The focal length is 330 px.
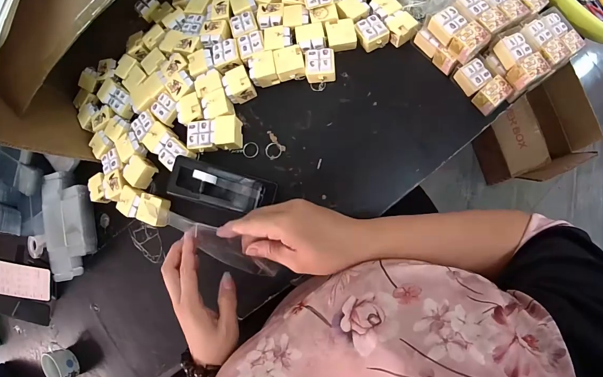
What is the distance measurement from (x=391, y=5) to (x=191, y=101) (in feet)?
1.164

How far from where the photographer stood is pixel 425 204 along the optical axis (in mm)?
540

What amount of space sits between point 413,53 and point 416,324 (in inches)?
17.24

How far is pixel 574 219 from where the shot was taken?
91.4 centimetres

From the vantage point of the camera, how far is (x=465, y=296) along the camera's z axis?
21.0 centimetres

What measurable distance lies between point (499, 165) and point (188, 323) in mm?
994

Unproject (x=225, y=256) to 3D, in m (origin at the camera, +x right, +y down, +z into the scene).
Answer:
(-0.094, 0.083, 0.387)

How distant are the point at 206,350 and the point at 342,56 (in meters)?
0.463

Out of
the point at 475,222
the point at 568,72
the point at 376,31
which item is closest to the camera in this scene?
the point at 475,222

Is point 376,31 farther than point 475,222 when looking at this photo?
Yes

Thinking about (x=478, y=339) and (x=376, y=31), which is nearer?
(x=478, y=339)

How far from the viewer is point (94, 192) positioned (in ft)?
1.653

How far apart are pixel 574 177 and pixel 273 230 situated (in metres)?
1.249

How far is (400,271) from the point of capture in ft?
0.808

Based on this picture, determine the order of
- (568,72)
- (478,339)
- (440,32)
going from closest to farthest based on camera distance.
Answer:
(478,339) → (440,32) → (568,72)

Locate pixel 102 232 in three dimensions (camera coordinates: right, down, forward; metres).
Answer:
(-0.388, 0.084, 0.542)

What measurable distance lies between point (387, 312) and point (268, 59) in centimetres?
40.5

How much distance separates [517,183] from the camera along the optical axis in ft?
3.085

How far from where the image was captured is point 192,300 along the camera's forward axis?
313mm

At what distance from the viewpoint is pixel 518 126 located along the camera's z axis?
78.7 centimetres

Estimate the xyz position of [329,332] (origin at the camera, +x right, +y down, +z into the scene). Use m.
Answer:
(0.019, 0.112, 0.236)

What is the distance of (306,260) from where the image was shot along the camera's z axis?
11.65 inches

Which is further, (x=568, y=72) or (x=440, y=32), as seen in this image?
(x=568, y=72)
